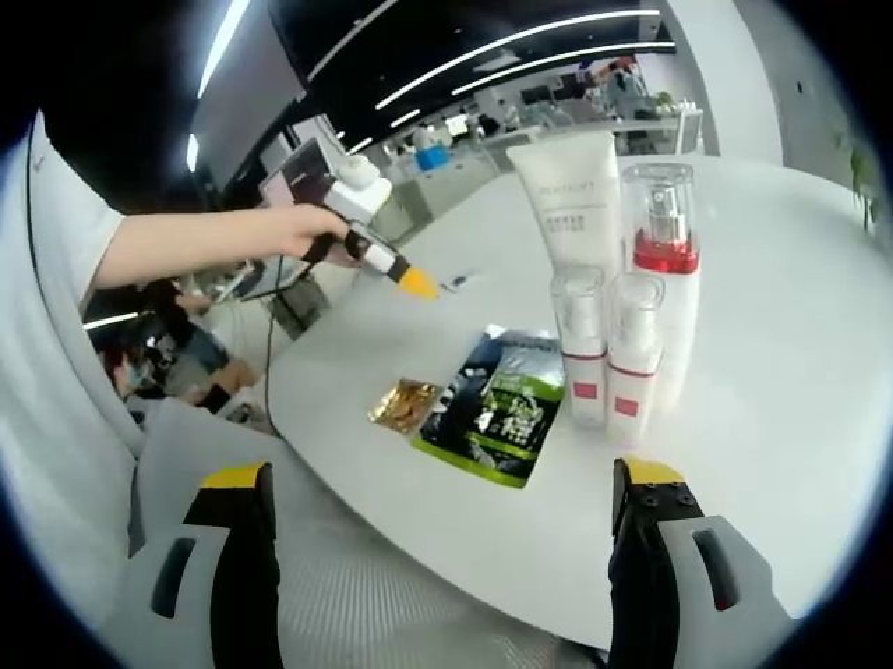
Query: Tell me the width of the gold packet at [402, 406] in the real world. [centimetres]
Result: roughly 6.1 cm
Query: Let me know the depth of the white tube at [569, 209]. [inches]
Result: Roughly 5.4 in.
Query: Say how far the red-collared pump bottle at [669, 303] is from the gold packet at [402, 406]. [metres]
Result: approx 0.256 m
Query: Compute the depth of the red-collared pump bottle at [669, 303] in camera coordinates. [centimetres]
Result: 12.0 cm or so.
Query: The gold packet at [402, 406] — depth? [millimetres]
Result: I'd estimate 300 mm.
